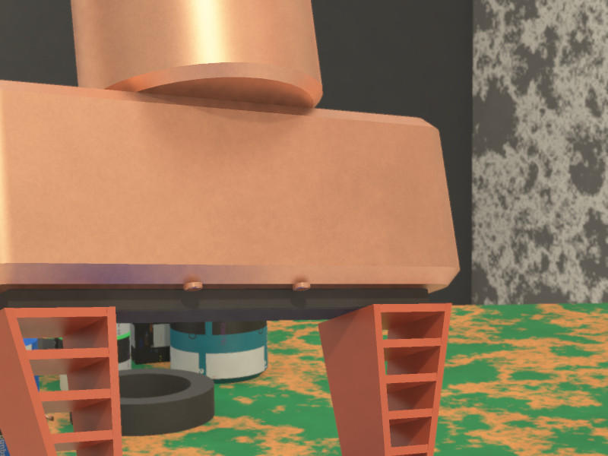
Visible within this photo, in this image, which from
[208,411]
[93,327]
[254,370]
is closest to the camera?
[93,327]

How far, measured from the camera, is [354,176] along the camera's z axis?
376mm

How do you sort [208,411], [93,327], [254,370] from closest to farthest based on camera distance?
[93,327]
[208,411]
[254,370]

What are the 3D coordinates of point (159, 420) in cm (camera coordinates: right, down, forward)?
(-10.6, 14.1, 96.4)

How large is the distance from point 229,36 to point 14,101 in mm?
59

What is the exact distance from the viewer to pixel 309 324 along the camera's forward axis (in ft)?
4.431

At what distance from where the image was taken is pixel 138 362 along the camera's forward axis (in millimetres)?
1185

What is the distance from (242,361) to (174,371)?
0.073m

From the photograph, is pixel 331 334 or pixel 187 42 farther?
pixel 331 334

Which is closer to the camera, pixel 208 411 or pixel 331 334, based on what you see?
pixel 331 334

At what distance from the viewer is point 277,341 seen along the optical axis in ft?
4.179

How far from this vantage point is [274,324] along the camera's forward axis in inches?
53.25

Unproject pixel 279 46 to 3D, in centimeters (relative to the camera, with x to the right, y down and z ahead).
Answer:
(-0.7, -4.9, 35.2)

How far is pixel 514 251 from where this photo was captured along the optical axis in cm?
466.1

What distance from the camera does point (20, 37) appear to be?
3914 millimetres

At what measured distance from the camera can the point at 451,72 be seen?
4.738m

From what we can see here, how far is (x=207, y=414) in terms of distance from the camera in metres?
0.997

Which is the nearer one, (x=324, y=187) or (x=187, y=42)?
(x=187, y=42)

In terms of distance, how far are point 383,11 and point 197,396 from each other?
370.1 centimetres

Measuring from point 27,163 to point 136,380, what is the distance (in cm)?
74.6

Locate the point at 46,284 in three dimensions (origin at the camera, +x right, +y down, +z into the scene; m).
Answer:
(-0.063, 0.014, 0.321)

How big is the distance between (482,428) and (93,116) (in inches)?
27.08
